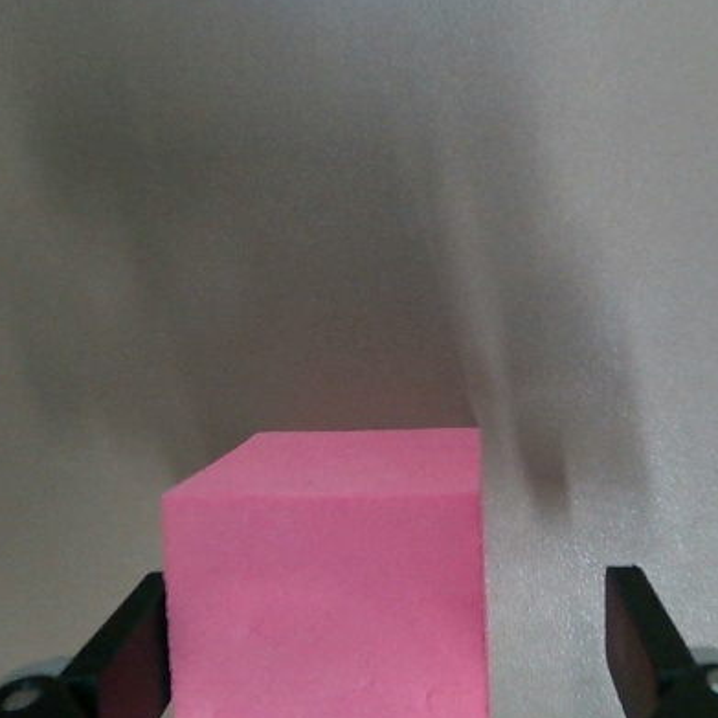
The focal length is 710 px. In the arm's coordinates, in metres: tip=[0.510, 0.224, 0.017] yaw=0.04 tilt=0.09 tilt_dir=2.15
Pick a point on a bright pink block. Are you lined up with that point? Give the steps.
Bright pink block: at (325, 594)
Going straight down, the gripper lands at: (398, 577)
Gap right in the picture: about -0.009 m
Gap up in the picture: about 0.012 m (measured in the arm's xy plane; from this camera angle, the point appears below the landing spot)
Picture right, in the arm's axes = (cos(yaw), sin(yaw)) = (cos(0.04), sin(0.04)) = (0.999, 0.040)
Picture up, in the arm's axes = (-sin(yaw), cos(yaw)) = (-0.040, 0.999)
Move = gap right * picture right + gap up * picture up = -0.009 * (0.999, 0.040) + 0.012 * (-0.040, 0.999) = (-0.009, 0.012) m
New position = tip + move = (0.510, 0.224) + (-0.009, 0.012) = (0.501, 0.236) m
Length of the move = sqrt((-0.009)^2 + 0.012^2) = 0.015 m
Lined up (within 0.02 m)? 0.015 < 0.02, so yes
